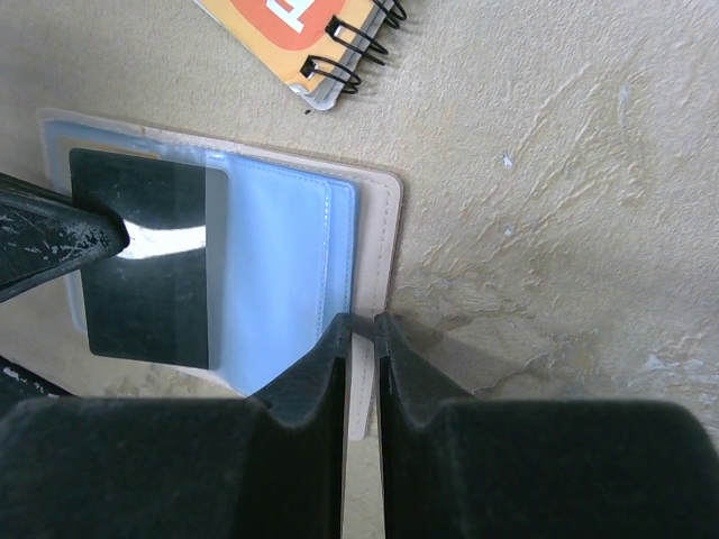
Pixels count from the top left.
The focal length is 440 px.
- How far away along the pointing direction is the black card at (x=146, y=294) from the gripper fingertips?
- 27 millimetres.
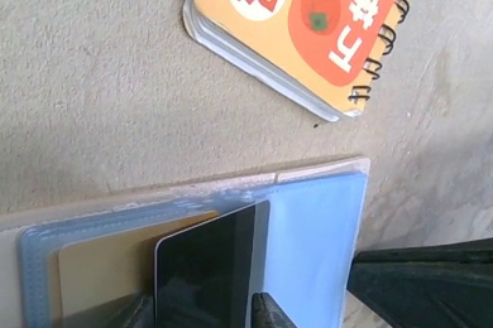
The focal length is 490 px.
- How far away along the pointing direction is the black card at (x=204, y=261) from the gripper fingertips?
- 17 millimetres.
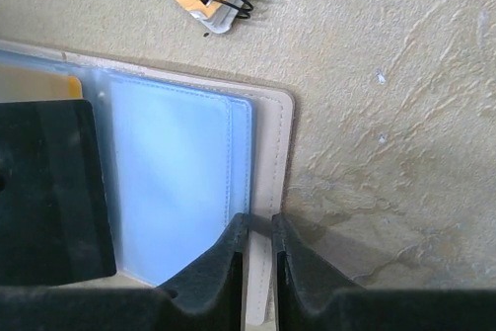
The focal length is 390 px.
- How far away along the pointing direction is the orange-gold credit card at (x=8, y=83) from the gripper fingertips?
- 63 millimetres.
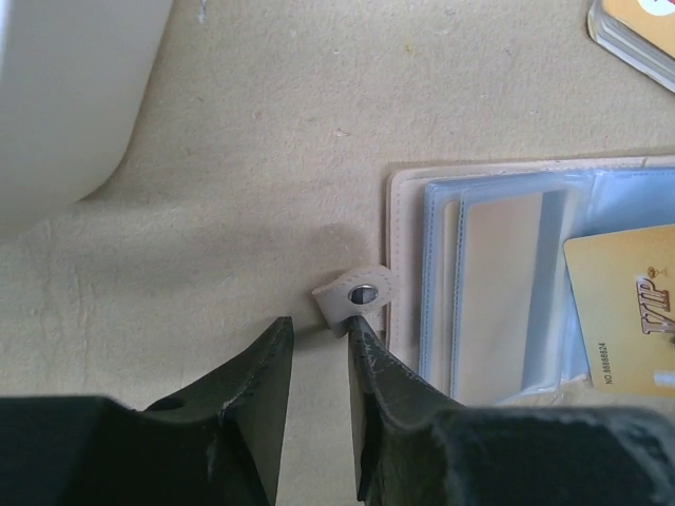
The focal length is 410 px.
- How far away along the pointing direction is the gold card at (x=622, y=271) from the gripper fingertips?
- 18 millimetres.
